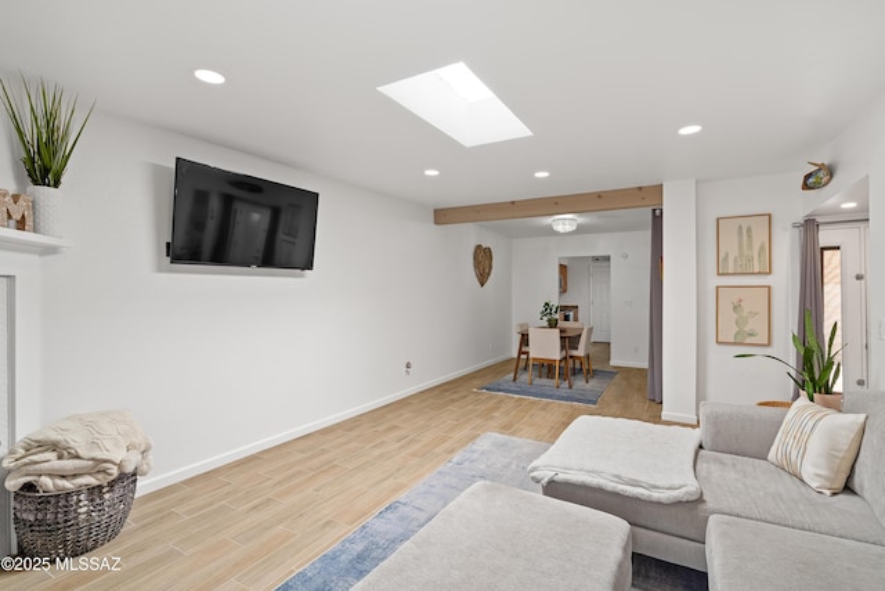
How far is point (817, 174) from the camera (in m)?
3.074
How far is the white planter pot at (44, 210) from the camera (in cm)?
215.8
